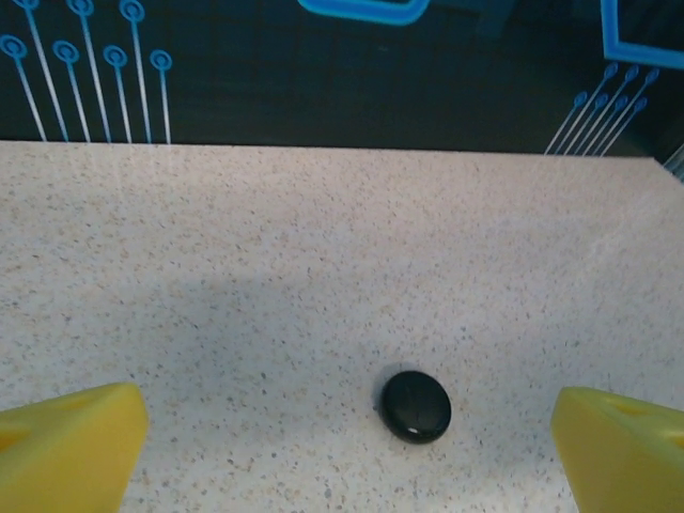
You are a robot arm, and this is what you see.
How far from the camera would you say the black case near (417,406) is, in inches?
10.8

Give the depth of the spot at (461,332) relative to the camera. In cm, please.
34.6

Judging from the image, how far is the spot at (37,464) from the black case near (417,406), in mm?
243

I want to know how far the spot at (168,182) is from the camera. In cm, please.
38.9

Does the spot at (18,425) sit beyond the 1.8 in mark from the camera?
Yes.

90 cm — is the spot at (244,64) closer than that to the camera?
Yes.

